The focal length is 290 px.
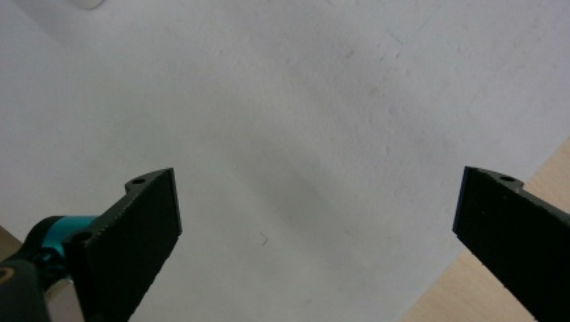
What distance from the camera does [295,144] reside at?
0.595ft

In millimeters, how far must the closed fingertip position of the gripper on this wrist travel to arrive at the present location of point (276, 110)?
78

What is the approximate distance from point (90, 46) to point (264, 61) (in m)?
0.103

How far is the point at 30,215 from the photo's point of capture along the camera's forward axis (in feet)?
0.576

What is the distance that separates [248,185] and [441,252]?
0.133 metres

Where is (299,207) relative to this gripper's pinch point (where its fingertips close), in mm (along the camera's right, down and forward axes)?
(0, 23, 71)

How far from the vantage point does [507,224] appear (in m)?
0.076

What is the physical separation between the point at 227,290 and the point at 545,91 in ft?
0.793

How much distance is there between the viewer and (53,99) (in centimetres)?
17.3

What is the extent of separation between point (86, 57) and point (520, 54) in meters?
0.271

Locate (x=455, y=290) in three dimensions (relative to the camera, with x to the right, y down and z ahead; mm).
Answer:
(115, 88, 196)

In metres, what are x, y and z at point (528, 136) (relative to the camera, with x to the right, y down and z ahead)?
(0.160, -0.016, 0.190)

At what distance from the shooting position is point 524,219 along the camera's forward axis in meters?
0.071

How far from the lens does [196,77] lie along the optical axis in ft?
0.579

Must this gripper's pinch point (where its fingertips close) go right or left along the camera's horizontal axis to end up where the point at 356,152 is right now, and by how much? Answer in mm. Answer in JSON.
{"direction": "right", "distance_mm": 37}

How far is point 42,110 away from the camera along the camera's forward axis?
0.173 meters

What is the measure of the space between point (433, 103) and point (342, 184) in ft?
0.255

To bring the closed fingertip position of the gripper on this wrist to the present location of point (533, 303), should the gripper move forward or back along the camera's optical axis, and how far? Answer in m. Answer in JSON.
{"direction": "back", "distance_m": 0.044}

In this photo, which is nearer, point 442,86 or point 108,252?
point 108,252

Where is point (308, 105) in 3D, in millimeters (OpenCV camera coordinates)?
(15, -34, 181)

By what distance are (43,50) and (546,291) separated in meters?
0.247

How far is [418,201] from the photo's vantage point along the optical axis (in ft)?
0.615

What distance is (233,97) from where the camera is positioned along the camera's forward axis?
17.8cm

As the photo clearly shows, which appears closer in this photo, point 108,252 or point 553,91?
point 108,252

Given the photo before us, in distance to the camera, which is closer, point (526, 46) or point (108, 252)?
point (108, 252)
